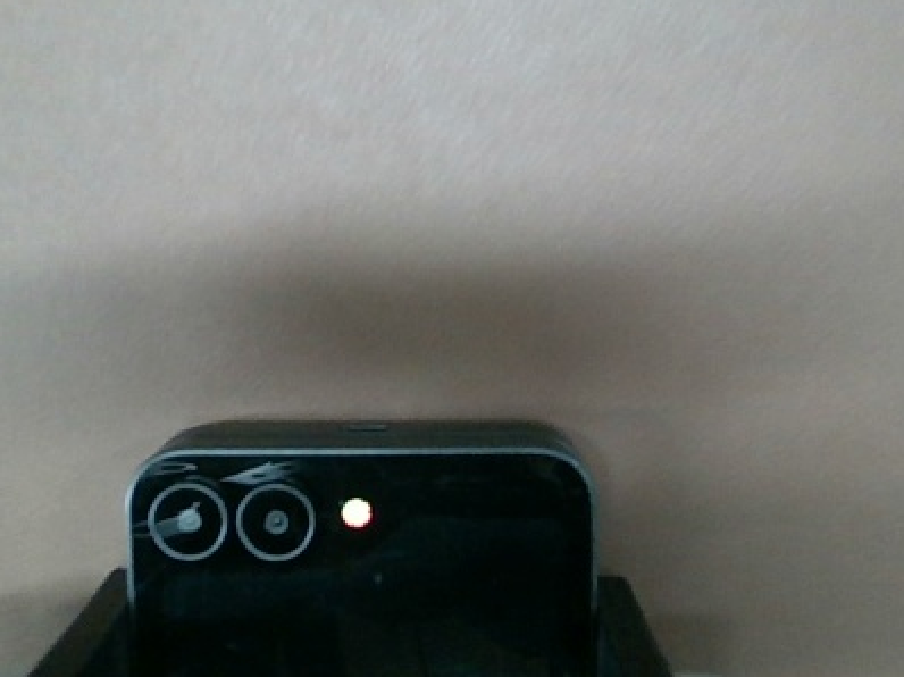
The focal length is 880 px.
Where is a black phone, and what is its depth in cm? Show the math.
Position in the image: (364, 594)
Opposite edges: (135, 615), (591, 615)
Size in the image = 591 - 135 = 456 px
Real size ≈ 7.0 cm
Depth = focal length * real size / size in the image = 880 * 7.0 / 456 = 13.5 cm
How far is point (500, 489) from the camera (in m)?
0.13
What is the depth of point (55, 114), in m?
0.14
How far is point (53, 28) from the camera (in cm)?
14.4
